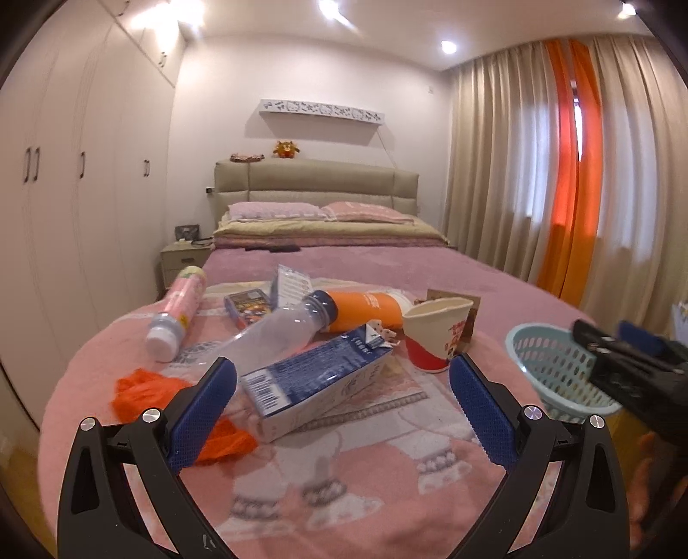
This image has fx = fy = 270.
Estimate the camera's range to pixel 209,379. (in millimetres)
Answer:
83 mm
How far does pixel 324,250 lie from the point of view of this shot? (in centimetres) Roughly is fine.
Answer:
157 cm
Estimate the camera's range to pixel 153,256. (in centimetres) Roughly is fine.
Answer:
167 cm
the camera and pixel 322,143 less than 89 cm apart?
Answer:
Nope
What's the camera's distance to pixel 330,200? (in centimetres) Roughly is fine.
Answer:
214 cm
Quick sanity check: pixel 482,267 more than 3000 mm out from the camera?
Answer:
Nope
